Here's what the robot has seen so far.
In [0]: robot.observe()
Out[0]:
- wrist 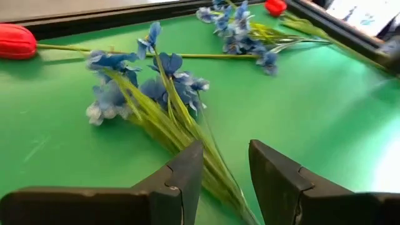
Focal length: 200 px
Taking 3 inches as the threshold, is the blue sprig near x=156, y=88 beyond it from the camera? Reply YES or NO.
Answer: YES
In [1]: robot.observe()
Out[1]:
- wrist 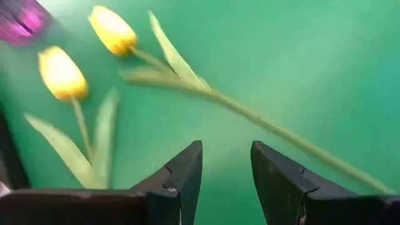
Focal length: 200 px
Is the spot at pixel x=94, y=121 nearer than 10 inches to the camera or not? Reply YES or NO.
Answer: YES
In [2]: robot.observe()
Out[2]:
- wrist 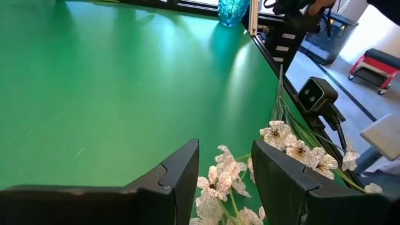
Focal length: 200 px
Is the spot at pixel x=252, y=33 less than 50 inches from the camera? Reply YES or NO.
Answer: YES
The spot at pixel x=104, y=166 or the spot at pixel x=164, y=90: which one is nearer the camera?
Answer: the spot at pixel x=104, y=166
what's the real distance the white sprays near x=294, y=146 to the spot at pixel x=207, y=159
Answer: 3.9 inches
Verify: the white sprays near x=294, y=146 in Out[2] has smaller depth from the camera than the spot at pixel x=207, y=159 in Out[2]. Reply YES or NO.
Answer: YES
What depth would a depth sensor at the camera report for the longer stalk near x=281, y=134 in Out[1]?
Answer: 7.4 inches
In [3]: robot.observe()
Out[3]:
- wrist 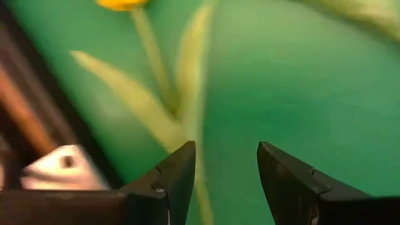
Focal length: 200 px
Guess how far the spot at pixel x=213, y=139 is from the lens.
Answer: 5.4 inches
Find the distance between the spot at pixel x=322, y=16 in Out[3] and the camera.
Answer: 4.3 inches
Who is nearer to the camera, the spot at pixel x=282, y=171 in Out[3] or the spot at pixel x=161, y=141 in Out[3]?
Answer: the spot at pixel x=282, y=171 in Out[3]
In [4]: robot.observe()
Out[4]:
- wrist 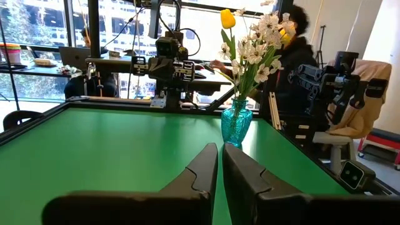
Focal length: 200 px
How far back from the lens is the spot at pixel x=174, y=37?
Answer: 27.8 inches
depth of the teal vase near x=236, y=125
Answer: 21.0 inches
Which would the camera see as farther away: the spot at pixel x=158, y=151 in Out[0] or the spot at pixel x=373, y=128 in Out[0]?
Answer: the spot at pixel x=373, y=128 in Out[0]
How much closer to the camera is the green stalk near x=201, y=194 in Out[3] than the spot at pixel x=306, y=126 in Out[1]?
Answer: 1.6 inches
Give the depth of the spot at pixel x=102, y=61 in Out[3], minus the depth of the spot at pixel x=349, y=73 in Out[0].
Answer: -9.9 inches
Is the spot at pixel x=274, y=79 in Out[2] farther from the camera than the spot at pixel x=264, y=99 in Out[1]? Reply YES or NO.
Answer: YES
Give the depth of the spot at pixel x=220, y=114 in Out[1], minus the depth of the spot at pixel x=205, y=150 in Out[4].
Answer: 4.2 inches
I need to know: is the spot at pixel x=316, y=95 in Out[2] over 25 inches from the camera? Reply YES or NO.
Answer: NO
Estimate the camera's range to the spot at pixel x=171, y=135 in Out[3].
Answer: 5.5 inches
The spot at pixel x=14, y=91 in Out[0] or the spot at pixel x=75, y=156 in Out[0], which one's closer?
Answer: the spot at pixel x=75, y=156 in Out[0]
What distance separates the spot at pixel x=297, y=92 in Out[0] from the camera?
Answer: 11.8 inches
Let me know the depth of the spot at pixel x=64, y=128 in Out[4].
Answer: 22.4 inches
